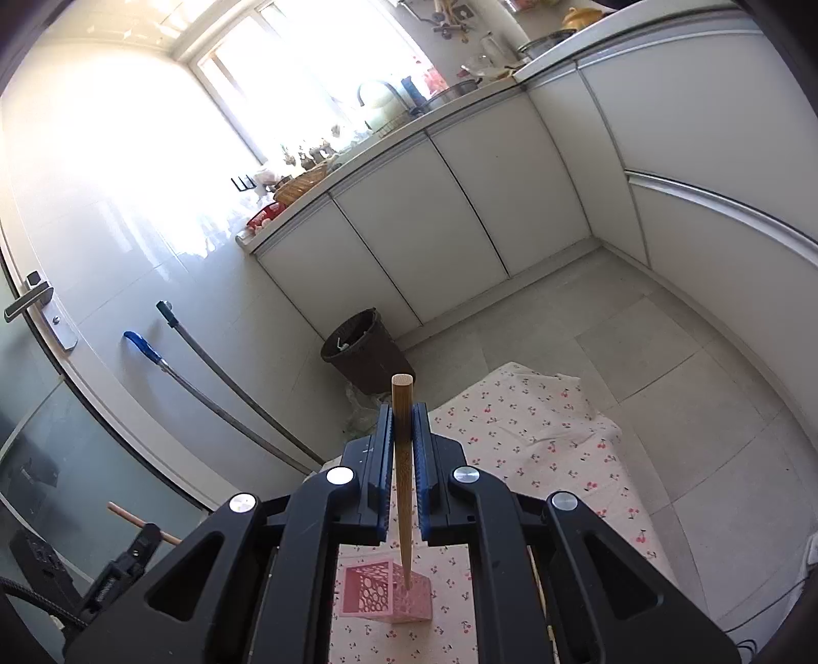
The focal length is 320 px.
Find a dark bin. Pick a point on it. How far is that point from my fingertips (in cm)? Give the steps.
Where the fingertips would meet: at (406, 424), depth ≈ 12.9 cm
Dark bin: at (359, 349), depth ≈ 102.0 cm
Forward = object depth - fingertip depth = 102.0 - 12.9 = 89.1 cm
Right of the fingertips ≈ -14.5 cm
Down from the fingertips ≈ 0.1 cm
Total distance = √(forward² + right² + down²) = √(89.1² + (-14.5)² + 0.1²) = 90.3 cm
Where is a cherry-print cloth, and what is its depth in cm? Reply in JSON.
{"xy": [526, 427], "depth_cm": 45.2}
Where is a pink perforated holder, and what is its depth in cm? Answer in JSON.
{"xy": [373, 589], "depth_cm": 32.3}
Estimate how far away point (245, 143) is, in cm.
143.5
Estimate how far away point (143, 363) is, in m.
0.539
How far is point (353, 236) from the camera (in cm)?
110.3
